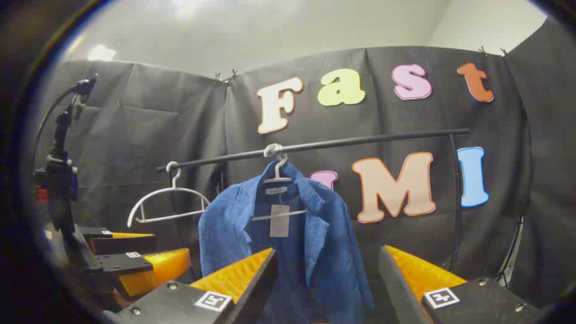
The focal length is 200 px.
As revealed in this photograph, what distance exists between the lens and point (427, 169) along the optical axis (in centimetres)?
66.4

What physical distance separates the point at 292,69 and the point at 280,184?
0.906 m

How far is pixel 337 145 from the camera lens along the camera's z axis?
452 mm

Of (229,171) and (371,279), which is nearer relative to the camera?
(371,279)

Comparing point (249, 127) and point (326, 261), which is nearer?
point (326, 261)

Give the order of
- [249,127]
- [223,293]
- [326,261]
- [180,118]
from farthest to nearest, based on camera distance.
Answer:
[249,127] → [180,118] → [326,261] → [223,293]

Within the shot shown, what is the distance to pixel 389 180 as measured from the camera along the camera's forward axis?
0.723 m

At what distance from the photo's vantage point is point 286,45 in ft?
3.692

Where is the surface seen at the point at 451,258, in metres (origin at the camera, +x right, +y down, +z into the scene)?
(0.432, 0.303, 0.328)

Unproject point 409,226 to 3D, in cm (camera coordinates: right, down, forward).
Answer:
(50.5, 31.6, 66.8)

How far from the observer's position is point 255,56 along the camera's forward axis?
3.877 ft

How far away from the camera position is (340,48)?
1.018 metres

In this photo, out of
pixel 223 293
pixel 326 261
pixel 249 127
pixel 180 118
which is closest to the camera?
pixel 223 293

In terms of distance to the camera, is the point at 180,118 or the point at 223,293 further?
the point at 180,118

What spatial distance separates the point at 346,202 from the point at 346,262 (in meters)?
0.370

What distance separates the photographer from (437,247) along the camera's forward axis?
589 mm

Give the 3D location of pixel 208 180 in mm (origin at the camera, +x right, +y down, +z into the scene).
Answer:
(-417, 100, 948)

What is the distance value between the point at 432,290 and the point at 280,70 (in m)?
1.270

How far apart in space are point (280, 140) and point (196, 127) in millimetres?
476

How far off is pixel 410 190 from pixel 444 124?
389mm

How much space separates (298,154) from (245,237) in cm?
64.5

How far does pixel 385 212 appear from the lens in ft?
2.368

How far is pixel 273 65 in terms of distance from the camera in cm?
113.9
